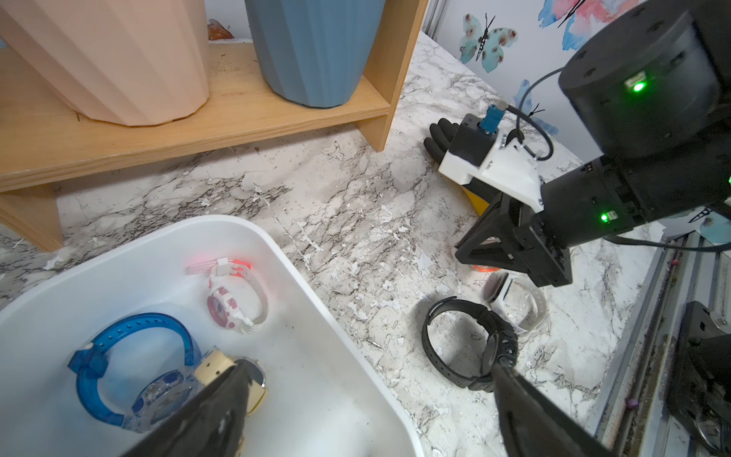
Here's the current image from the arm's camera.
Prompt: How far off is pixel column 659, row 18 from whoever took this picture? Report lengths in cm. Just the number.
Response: 11.7

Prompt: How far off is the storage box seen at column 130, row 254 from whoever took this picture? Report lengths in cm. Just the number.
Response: 17.5

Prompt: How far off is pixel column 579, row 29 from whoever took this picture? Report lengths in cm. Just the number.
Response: 52.0

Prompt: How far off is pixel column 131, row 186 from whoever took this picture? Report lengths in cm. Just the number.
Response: 26.5

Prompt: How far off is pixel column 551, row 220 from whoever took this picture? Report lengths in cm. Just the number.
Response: 20.1

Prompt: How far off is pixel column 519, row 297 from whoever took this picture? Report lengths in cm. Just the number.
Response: 31.2

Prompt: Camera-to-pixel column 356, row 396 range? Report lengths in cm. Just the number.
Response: 20.5

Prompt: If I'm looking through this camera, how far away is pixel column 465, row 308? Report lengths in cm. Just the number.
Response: 26.2

